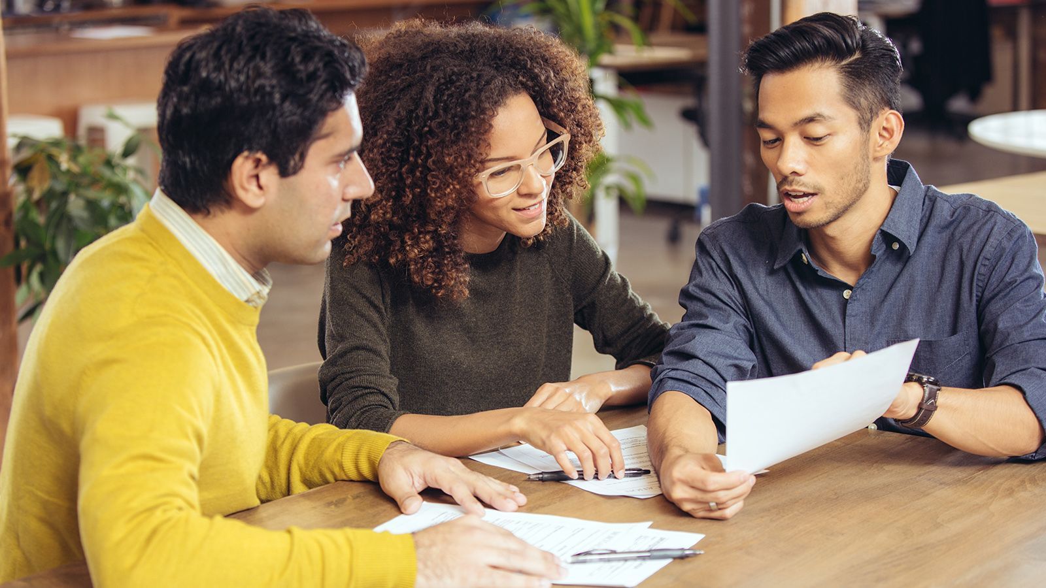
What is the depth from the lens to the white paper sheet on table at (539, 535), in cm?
254.5
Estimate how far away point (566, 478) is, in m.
2.699
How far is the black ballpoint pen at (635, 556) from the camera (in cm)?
248.8
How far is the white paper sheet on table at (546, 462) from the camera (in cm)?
276.9
